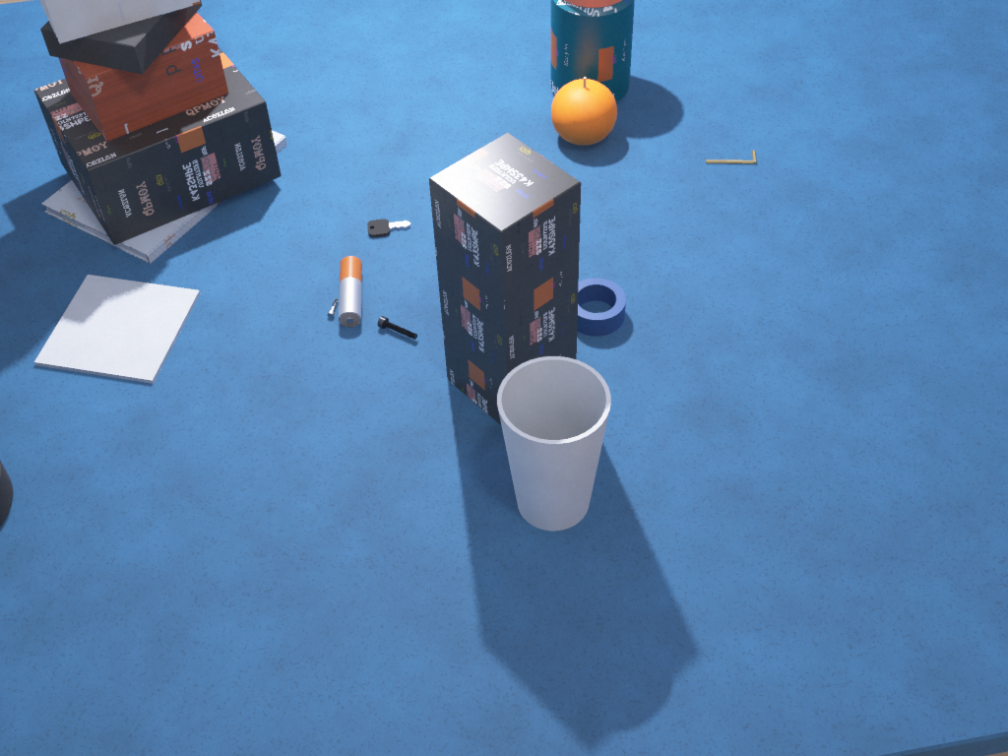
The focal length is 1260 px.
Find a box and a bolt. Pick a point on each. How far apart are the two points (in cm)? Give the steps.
Box: at (164, 157), depth ≈ 104.4 cm
Bolt: at (386, 323), depth ≈ 101.1 cm
Difference across the image ≈ 23.3 cm
Depth difference = 104.4 - 101.1 = 3.3 cm
Distance = √(difference across the image² + depth difference²) = √(23.3² + 3.3²) = 23.5 cm
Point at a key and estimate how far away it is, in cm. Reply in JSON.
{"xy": [384, 227], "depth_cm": 109.0}
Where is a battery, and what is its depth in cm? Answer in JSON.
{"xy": [350, 291], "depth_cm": 102.0}
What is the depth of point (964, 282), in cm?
103.4
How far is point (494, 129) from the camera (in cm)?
118.0
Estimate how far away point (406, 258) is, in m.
1.070
